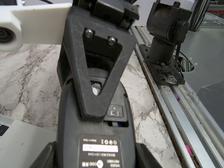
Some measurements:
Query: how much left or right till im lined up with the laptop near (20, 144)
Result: Left 119 mm.
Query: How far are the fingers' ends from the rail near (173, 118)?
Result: 234 mm.
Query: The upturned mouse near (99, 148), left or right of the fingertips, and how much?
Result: Right 3 mm.
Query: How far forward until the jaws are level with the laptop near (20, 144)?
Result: 76 mm.
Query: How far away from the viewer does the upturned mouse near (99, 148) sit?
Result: 69 mm.
